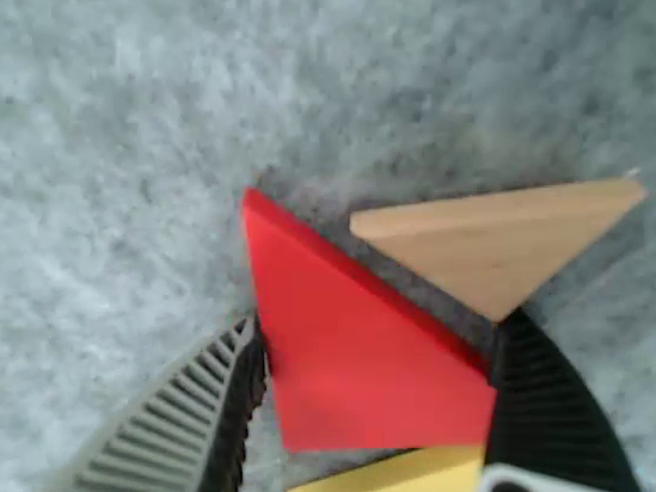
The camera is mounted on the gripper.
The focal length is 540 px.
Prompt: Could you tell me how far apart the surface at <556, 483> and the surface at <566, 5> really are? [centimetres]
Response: About 6.6 cm

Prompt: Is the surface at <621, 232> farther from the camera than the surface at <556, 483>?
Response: Yep

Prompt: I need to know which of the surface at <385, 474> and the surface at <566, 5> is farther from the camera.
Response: The surface at <385, 474>

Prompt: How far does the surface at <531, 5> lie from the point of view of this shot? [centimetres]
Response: About 7.9 cm

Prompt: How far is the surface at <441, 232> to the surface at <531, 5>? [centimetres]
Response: About 3.5 cm

